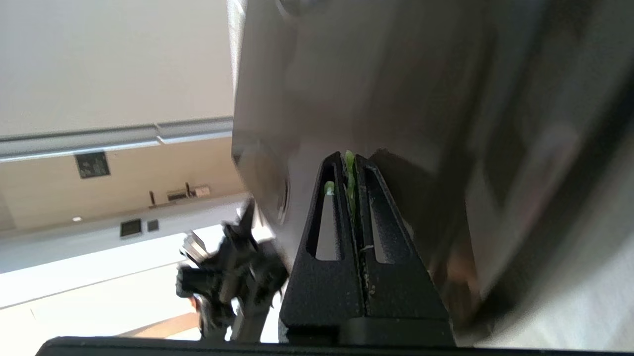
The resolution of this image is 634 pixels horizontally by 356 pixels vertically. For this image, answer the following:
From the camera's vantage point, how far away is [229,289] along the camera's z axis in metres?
0.599

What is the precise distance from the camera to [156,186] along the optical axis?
258.0 cm

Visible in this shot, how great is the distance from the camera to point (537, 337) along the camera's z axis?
32.6cm

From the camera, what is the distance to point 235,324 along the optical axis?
641 millimetres

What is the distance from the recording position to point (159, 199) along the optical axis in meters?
2.637

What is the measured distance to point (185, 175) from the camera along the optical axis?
8.676 ft

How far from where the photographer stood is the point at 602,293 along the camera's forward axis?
27.1 cm
